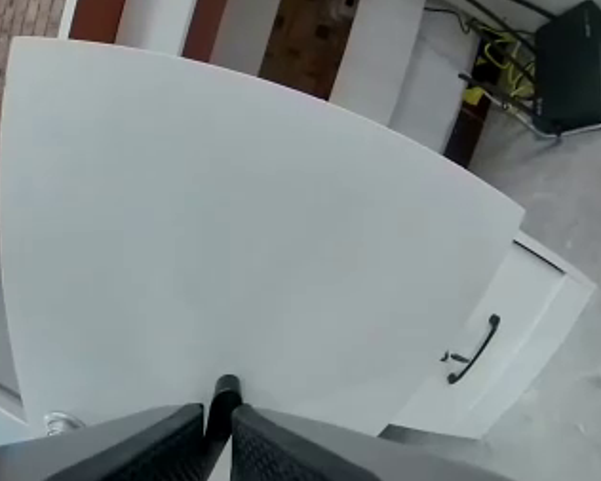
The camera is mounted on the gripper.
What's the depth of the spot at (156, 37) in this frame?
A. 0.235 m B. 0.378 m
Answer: A
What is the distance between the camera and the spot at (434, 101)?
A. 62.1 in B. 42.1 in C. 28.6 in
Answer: C
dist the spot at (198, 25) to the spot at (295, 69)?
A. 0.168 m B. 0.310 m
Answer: B
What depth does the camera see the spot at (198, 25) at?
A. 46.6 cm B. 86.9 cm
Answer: A
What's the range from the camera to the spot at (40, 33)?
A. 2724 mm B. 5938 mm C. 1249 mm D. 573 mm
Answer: D
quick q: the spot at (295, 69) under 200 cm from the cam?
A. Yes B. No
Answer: A
